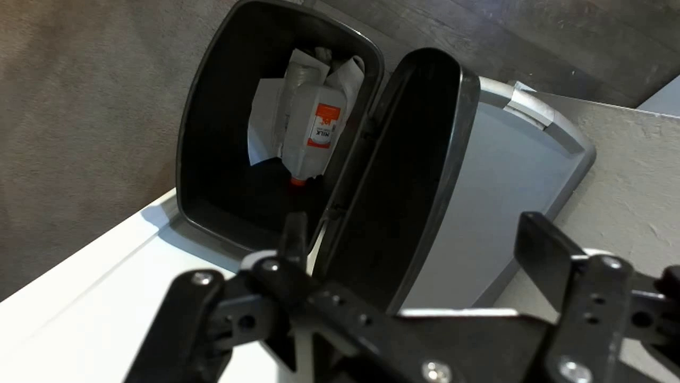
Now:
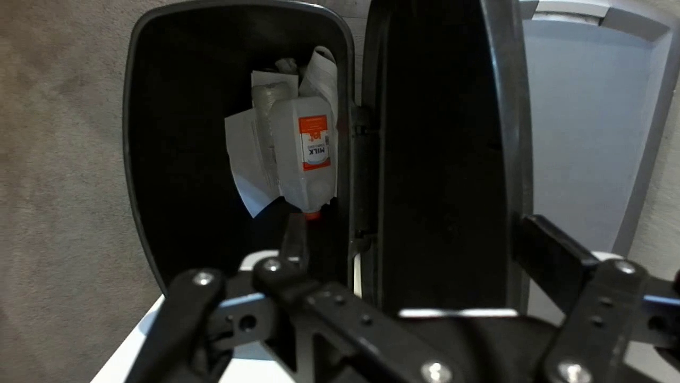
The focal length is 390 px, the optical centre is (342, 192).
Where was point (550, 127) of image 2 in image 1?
[488, 183]
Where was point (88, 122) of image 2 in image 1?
[138, 30]
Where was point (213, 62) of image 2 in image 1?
[272, 35]
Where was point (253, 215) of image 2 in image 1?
[251, 163]
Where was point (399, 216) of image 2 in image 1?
[367, 203]
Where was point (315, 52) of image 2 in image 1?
[352, 59]
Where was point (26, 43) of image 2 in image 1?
out of view
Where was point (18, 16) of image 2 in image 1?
out of view
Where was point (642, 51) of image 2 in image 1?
[563, 158]
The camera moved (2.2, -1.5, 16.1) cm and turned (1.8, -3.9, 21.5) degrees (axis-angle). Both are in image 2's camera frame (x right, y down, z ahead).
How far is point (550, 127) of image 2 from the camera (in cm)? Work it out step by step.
In image 1: (488, 183)
Lens distortion: small
Without the rotation = (488, 183) rotated by (-1.8, 3.9, -21.5) degrees = (506, 136)
Disparity in x = 506 − 550 = -44 px
Pixels from centre = 506 − 342 = 164 px
Depth = (focal length × move right − pixels from centre × move ahead) / disparity = (390 × 2.2 − 164 × 16.1) / (-44) = (858 − 2640.4) / (-44) = -1782.4 / (-44) = 40.5 cm
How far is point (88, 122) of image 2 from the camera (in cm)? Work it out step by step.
In image 1: (138, 30)
Lens distortion: small
Without the rotation = (138, 30) rotated by (-1.8, 3.9, -21.5) degrees = (132, 126)
Disparity in x = 132 − 88 = 44 px
Pixels from centre = 132 − 342 = -210 px
Depth = (focal length × move right − pixels from centre × move ahead) / disparity = (390 × 2.2 − (-210) × 16.1) / 44 = (858 − (-3381)) / 44 = 4239 / 44 = 96.3 cm
